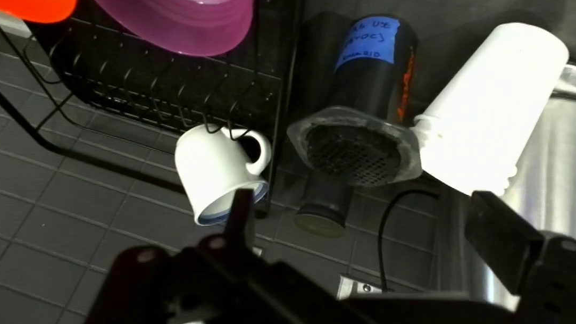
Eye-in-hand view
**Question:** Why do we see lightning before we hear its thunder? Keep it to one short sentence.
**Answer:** Light travels much faster through air than sound does.

**Question:** Of the spot at (204, 104) and the spot at (504, 85), is the latter farther from the camera? Return a boolean.
**Answer:** False

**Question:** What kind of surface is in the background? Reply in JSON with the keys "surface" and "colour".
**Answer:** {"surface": "tiled, with a grid of lines", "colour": "dark grey"}

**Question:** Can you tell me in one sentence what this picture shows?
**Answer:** A close-up view past dark gripper parts shows a white mug by a black wire rack holding colourful dishware, with a dark container with blue tape and a white cylindrical object nearby.

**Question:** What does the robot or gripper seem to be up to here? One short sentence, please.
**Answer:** It seems to be handling a mug at a black wire rack, perhaps hanging it up or taking it off.

**Question:** Camera-to-spot at (514, 98) range?
**Answer:** I'd estimate 280 millimetres.

**Question:** What's the distance from my viewpoint to the dark container at pixel (369, 75)?
**Answer:** Maybe 289 millimetres.

**Question:** I need to know which is nearer the camera, the spot at (377, 169) or the spot at (295, 221).
**Answer:** The nearer one is the spot at (377, 169).

